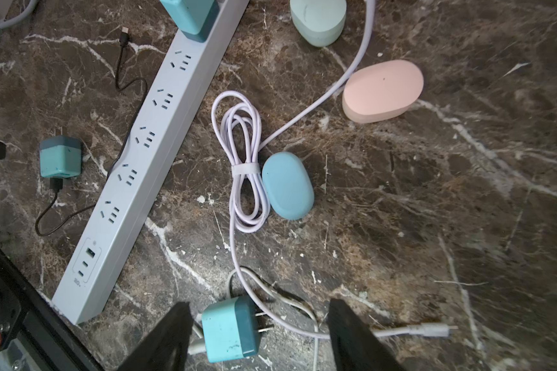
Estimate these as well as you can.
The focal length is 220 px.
If the long white power strip were pushed to the left in the image, would it end up nearer the photo's centre? no
Calling sorted(objects, key=lambda o: o.y) on pixel coordinates with y pointing down, which is first, the long white power strip or the teal charger adapter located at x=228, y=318? the long white power strip
Does the long white power strip fall inside the left half of the frame? yes
